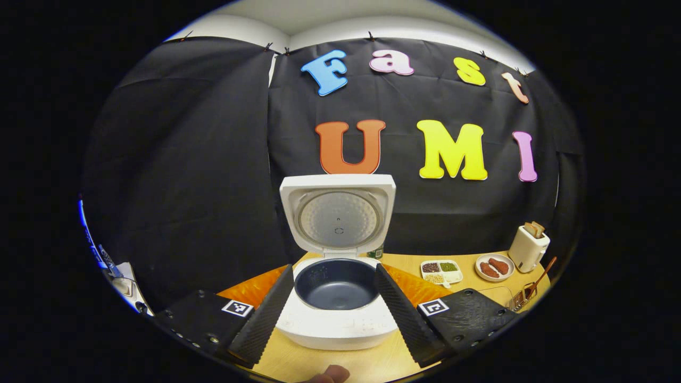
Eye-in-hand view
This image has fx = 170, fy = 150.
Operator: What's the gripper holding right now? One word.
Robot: Nothing
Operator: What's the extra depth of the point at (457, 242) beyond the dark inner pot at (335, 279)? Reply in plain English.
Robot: Around 27.7 cm, I think.
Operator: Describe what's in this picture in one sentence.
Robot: A fisheye view past two gripper fingers shows a white rice cooker on a wooden table with food containers and a toaster to the right, in front of a black curtain with colourful letters spelling "Fast UMI".
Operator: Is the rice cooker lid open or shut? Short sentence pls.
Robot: The rice cooker lid is open.
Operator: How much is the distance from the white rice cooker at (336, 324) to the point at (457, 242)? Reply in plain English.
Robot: Close to 73.5 cm.
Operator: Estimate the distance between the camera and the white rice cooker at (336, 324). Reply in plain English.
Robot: Roughly 18.5 cm.
